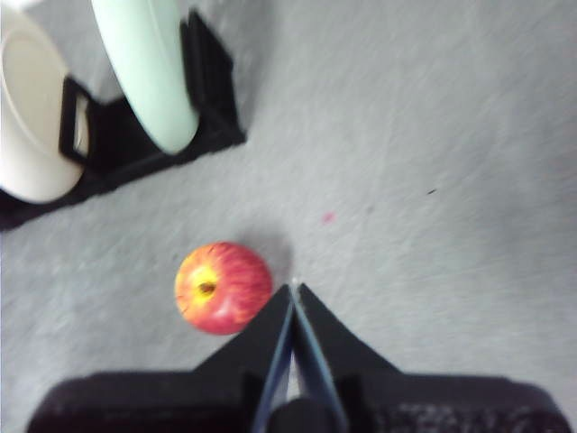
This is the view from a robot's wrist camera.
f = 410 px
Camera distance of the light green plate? 28.5 centimetres
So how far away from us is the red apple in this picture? 30.2 centimetres
